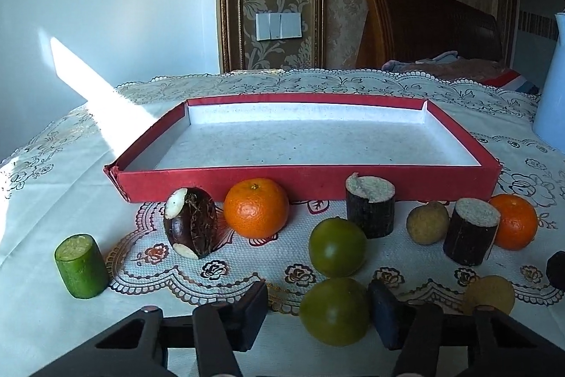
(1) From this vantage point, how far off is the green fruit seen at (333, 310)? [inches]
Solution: 5.3
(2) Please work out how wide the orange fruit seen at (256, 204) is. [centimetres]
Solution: 4.2
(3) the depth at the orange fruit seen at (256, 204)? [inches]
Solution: 7.6
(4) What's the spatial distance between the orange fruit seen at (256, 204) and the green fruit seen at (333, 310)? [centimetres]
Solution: 8.8
